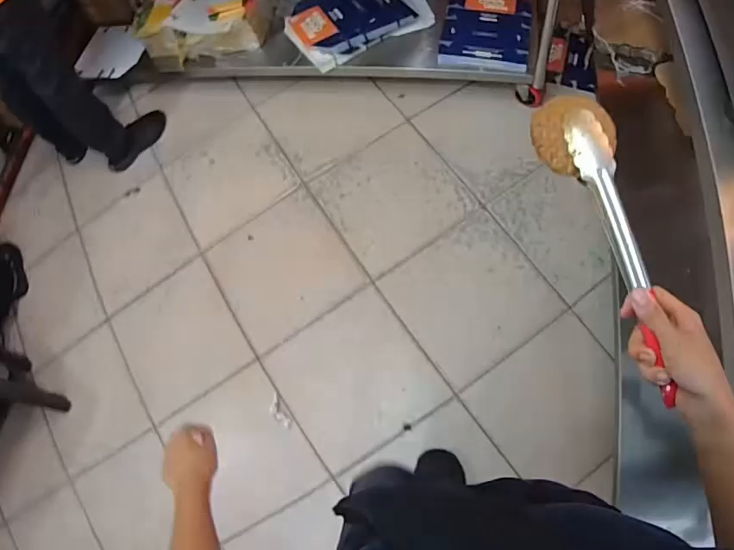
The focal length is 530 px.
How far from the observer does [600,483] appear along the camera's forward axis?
1196 mm

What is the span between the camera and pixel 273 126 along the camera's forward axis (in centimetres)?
185.2

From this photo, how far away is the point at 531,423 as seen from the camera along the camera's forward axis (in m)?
1.376

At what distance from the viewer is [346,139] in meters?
1.746

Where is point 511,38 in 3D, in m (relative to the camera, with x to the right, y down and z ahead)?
(0.452, -0.753, 1.526)

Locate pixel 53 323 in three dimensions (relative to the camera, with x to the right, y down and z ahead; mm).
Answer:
(-1189, 212, 1750)

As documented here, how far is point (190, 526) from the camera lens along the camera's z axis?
494mm

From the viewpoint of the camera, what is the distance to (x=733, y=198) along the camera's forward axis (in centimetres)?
61.3

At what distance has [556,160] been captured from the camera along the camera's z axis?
463mm

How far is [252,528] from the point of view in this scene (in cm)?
133.3

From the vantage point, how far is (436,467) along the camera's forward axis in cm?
132.5
